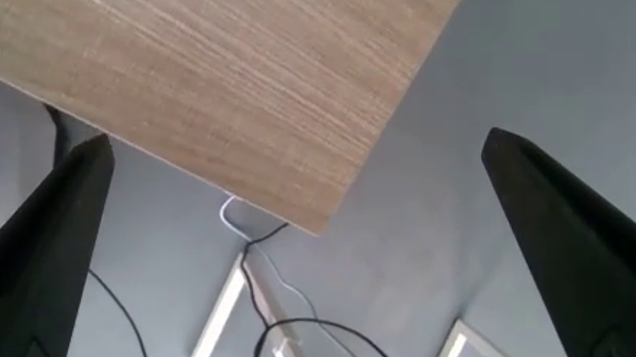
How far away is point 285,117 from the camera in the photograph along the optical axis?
0.33 meters

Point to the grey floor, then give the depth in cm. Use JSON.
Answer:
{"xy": [492, 273], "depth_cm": 148.9}

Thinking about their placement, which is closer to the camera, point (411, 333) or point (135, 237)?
point (135, 237)

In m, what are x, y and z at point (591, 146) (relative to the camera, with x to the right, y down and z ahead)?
(0.806, -0.095, 1.510)

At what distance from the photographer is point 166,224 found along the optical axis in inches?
42.28

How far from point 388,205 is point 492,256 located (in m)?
0.41

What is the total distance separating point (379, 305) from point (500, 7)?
2.792 feet

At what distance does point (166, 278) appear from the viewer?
1104 millimetres

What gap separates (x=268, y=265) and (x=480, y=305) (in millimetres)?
706

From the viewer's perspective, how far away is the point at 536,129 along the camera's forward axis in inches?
55.66

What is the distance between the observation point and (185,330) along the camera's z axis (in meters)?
1.15

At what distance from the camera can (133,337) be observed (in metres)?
1.10

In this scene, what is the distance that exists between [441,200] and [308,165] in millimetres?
1067

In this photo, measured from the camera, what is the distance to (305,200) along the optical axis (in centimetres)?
35.0

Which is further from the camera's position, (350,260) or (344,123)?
(350,260)

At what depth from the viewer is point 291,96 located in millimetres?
324

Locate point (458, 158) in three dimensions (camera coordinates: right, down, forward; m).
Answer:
(0.377, -0.055, 1.340)

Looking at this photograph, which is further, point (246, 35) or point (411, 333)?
point (411, 333)
